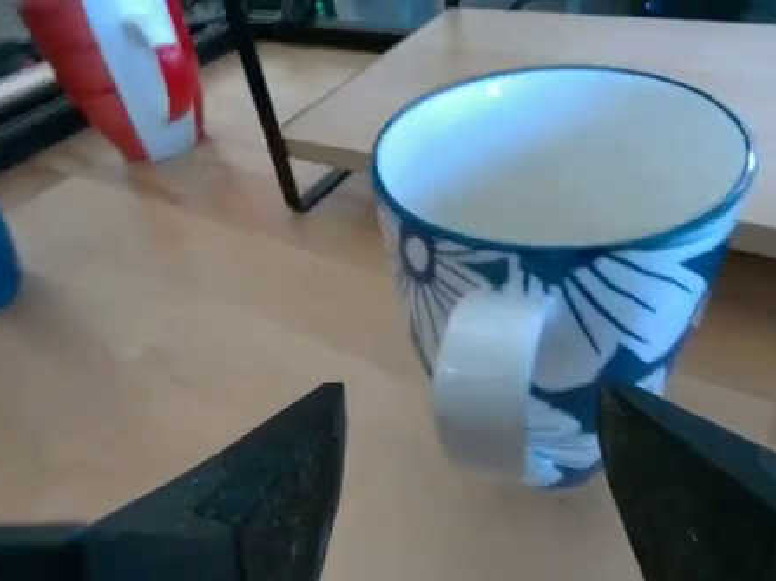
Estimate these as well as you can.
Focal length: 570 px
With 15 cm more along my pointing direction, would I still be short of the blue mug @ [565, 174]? No.
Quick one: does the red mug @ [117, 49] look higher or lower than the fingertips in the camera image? Higher.
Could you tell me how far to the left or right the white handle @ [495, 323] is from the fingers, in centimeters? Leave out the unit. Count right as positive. 0.4
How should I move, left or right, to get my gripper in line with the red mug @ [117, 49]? left
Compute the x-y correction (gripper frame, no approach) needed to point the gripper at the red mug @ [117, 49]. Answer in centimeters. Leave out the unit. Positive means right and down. [-18.4, -8.4]
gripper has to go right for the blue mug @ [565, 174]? Yes.
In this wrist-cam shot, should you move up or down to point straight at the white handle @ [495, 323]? up
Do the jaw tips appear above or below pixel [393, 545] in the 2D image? Above.
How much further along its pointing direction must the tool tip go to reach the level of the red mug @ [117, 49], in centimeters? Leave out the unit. 25.5
